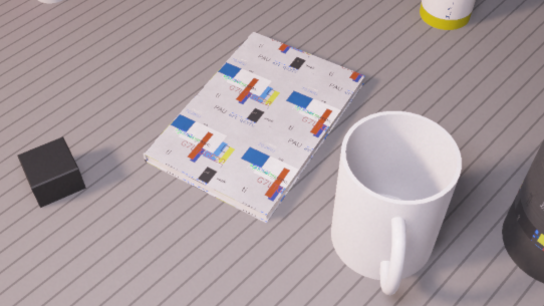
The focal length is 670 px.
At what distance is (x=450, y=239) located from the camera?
582 mm

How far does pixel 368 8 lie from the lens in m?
0.770

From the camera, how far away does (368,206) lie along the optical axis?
485 millimetres

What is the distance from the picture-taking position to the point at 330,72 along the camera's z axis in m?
0.689

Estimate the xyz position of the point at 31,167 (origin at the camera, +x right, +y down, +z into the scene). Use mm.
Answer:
(-214, 13, 589)

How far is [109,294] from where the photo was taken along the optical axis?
0.548 metres

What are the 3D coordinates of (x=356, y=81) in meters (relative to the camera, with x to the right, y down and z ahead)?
(0.086, -0.072, 0.681)

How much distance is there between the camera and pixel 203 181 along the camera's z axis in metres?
0.604

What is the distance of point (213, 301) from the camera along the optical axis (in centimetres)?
54.5

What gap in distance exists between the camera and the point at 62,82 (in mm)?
698
